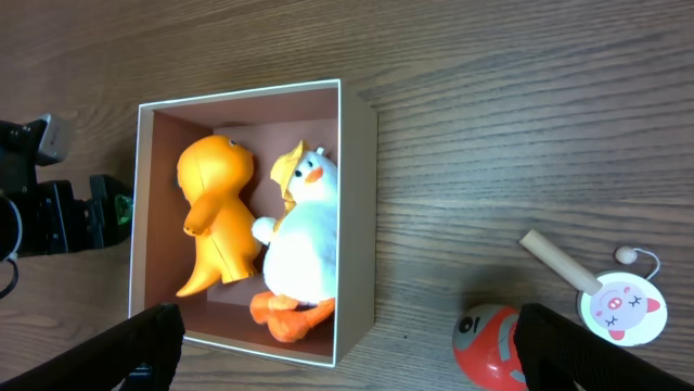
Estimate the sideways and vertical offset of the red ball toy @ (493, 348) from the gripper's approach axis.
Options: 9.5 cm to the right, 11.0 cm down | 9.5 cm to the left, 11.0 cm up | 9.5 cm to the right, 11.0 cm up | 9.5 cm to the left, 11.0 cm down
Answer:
9.5 cm to the right, 11.0 cm down
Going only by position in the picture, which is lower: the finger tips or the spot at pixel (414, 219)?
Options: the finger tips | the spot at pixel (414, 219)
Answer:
the finger tips
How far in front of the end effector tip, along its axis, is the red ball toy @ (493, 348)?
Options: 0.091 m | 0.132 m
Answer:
0.091 m
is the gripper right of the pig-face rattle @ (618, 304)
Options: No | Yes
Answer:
No
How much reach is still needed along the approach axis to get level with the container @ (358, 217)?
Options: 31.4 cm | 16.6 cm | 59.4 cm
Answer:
16.6 cm
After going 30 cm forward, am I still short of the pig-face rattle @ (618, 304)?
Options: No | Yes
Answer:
No
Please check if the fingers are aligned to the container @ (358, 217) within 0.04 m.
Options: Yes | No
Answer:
No
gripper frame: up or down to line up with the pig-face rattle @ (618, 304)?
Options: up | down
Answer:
down
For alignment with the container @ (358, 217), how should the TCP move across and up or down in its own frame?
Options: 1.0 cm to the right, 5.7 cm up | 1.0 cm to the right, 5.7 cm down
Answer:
1.0 cm to the right, 5.7 cm down
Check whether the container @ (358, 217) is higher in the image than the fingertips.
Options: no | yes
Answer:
yes
